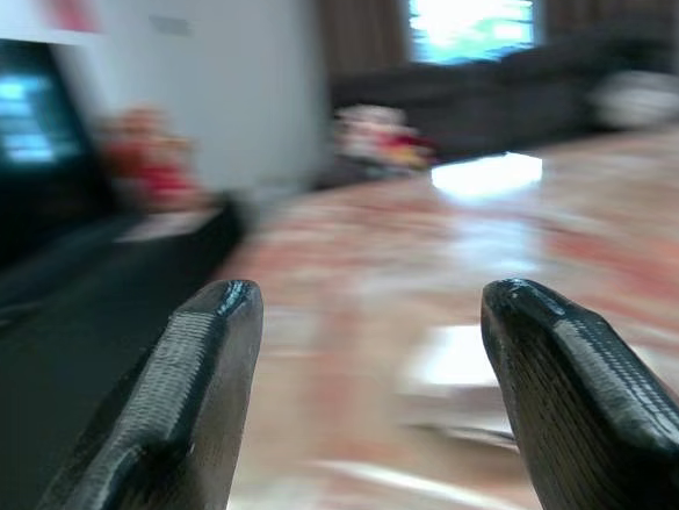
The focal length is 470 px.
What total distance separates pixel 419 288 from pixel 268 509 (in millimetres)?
253

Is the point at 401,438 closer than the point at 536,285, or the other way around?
the point at 536,285

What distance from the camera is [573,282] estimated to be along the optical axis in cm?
39.4

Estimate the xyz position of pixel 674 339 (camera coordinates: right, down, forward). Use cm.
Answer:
(21.3, 5.4, 29.9)

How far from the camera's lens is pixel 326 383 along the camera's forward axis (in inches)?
13.11

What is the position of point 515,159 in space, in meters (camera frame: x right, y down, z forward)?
(0.342, -0.185, 0.918)

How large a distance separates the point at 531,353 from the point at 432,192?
2.603ft

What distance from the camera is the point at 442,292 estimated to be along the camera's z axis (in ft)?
1.402

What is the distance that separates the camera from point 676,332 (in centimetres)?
30.6

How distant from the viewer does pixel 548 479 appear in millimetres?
73

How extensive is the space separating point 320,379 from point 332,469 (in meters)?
0.088

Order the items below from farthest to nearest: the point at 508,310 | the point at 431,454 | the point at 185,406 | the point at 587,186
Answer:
the point at 587,186
the point at 431,454
the point at 508,310
the point at 185,406

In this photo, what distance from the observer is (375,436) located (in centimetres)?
27.4

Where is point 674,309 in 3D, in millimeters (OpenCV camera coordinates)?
(236, 38, 331)

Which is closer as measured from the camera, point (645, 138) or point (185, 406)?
point (185, 406)

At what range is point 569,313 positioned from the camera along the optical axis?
0.076 m

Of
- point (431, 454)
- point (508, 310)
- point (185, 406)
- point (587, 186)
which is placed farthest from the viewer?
point (587, 186)

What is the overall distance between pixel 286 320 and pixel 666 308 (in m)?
0.303

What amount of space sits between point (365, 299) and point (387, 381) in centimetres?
13.5

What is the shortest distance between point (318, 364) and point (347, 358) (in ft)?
0.074

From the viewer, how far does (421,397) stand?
0.974ft

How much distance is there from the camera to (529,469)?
0.267 ft
